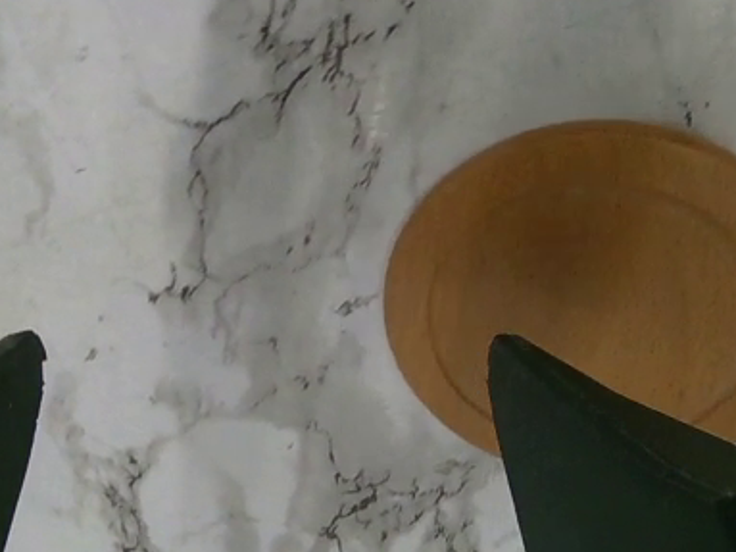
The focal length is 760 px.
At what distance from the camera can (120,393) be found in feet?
0.73

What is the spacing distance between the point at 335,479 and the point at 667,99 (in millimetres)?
135

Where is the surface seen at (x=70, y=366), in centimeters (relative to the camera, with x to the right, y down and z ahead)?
(-9.0, 2.7, 22.1)

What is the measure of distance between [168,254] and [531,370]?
10.3cm

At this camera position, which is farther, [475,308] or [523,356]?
[475,308]

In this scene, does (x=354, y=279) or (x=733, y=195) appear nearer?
(x=733, y=195)

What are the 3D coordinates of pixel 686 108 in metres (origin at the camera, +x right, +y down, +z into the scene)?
(0.061, -0.032, 0.149)

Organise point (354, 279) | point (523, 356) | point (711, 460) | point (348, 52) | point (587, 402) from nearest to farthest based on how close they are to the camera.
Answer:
point (711, 460) → point (587, 402) → point (523, 356) → point (348, 52) → point (354, 279)

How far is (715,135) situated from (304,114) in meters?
0.08

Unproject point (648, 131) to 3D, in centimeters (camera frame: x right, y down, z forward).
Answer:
(5.3, -2.8, 14.9)

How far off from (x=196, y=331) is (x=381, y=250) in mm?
60

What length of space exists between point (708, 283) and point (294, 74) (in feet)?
0.32

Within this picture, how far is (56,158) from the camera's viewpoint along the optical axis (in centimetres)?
18.4

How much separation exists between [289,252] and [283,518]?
0.312 ft

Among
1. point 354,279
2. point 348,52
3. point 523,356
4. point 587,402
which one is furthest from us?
point 354,279

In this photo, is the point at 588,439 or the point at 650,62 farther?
the point at 650,62

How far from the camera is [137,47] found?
0.16 metres

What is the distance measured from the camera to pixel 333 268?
0.18 metres

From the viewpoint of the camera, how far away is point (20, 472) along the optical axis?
13.4cm

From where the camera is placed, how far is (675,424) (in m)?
0.10

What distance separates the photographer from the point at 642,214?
15.5 cm

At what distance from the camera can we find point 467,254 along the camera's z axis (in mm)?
168

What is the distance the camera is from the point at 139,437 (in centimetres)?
23.0
